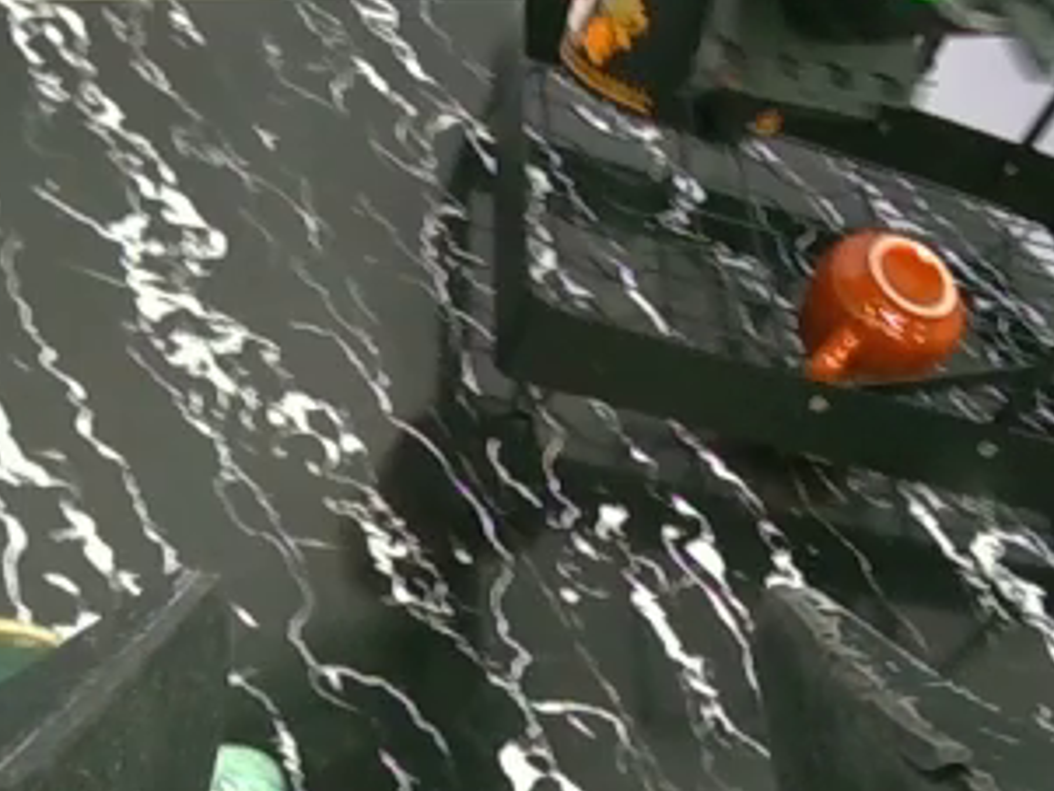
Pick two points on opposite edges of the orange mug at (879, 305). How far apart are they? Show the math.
True span ≈ 8.2 cm
Edge pixels: (802, 312), (962, 298)
Span in pixels = sqrt((962 - 802)^2 + (312 - 298)^2) = 161 px
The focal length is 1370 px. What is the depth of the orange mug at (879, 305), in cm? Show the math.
Distance = focal length * true span / span in pixels = 1370 * 8.2 / 161 = 69.8 cm
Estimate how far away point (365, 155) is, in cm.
75.3
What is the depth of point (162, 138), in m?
0.705
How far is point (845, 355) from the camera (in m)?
0.692
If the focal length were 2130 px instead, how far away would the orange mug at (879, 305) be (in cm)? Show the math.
Distance = focal length * true span / span in pixels = 2130 * 8.2 / 161 = 108.5 cm
